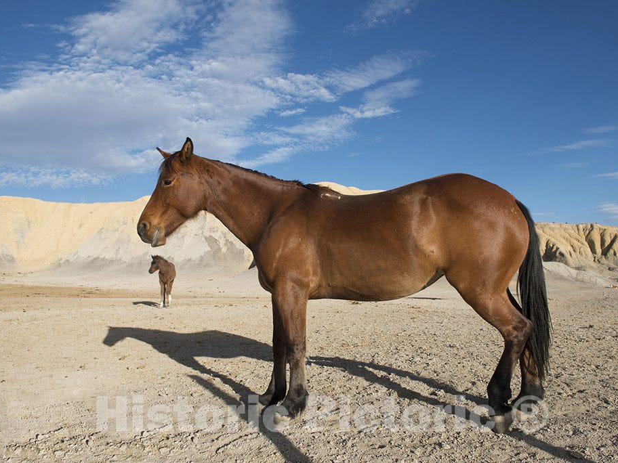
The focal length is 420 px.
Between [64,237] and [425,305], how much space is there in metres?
51.5

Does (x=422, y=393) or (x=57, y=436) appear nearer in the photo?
(x=57, y=436)

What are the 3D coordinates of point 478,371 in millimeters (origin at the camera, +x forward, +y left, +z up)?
(5939, -2415, -1990)

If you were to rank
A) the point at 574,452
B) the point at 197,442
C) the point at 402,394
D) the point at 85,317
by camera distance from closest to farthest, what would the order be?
the point at 574,452, the point at 197,442, the point at 402,394, the point at 85,317

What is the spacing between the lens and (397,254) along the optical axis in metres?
4.23

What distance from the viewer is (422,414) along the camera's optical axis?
14.2 feet

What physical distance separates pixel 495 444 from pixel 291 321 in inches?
85.8

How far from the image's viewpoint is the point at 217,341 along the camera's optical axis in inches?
351

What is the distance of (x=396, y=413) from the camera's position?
4389 millimetres

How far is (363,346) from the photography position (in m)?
8.11

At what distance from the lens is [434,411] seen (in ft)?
14.5

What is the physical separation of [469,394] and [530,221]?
2.17m

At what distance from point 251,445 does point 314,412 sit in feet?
3.06

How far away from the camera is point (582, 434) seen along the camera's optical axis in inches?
141

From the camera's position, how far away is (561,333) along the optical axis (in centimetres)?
855

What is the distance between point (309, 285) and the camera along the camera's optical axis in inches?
180

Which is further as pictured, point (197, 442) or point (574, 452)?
point (197, 442)

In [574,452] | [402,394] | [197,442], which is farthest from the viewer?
[402,394]

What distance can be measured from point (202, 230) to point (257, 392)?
41.3m

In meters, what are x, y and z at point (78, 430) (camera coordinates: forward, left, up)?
(4.32, 2.32, -2.01)

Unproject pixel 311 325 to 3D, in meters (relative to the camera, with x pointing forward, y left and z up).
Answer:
(10.64, -0.06, -2.36)

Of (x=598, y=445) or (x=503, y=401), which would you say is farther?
(x=503, y=401)

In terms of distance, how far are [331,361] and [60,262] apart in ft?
163
